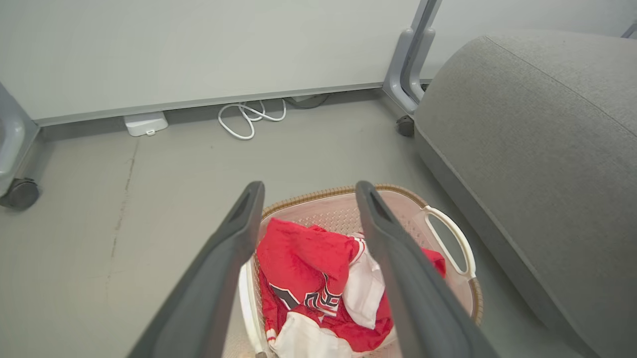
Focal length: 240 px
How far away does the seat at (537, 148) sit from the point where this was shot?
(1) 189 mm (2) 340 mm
2

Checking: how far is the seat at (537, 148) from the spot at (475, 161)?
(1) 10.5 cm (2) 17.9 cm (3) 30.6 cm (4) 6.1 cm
1

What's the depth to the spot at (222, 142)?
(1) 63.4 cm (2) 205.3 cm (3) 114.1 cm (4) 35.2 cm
1

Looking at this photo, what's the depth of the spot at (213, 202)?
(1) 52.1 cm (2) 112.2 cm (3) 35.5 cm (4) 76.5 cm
1

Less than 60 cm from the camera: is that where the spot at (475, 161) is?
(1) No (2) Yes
2

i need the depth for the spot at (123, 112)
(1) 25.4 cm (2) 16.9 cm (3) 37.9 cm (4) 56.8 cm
4

